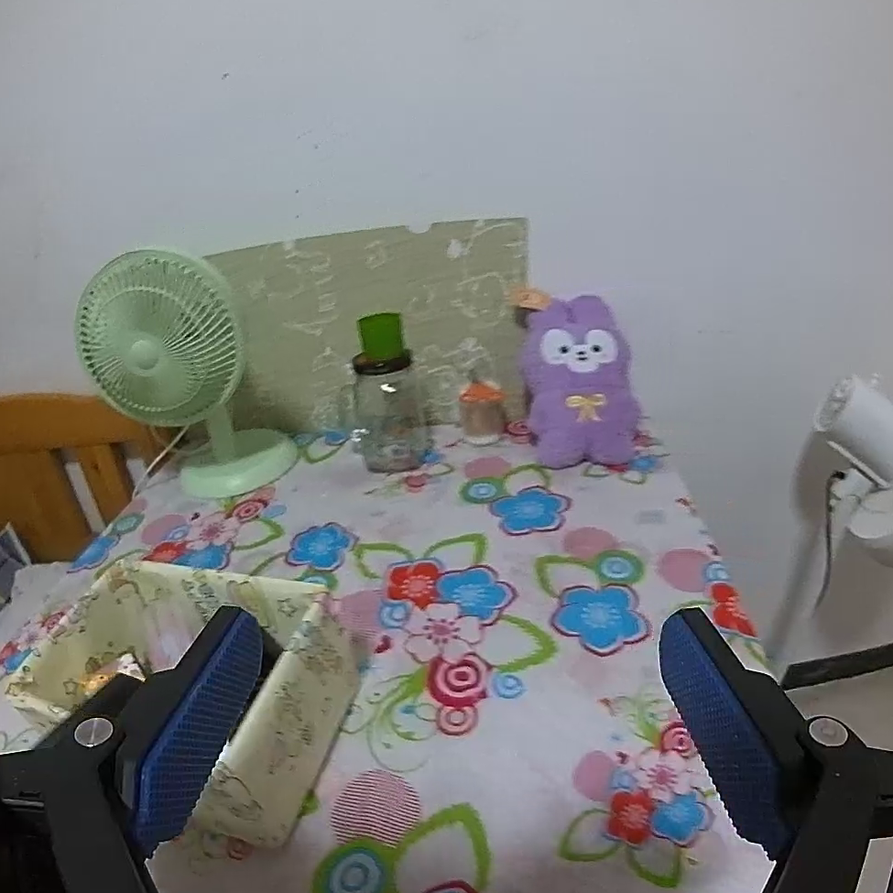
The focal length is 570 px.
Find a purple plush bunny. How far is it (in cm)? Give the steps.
Position in the image: (578, 357)
Edges: (530, 390), (628, 376)
Apparent size = sqrt((628 - 530)^2 + (390 - 376)^2) = 99 px
Actual size: about 12.2 cm
Depth = focal length * actual size / apparent size = 570 * 12.2 / 99 = 70.2 cm
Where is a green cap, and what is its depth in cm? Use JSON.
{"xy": [379, 332], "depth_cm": 63.0}
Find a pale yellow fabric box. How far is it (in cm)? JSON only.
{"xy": [145, 609], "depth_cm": 40.4}
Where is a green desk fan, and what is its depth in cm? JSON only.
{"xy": [160, 344], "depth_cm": 53.8}
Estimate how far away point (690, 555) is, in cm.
49.8
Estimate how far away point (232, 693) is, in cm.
9.7
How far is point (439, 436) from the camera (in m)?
0.773
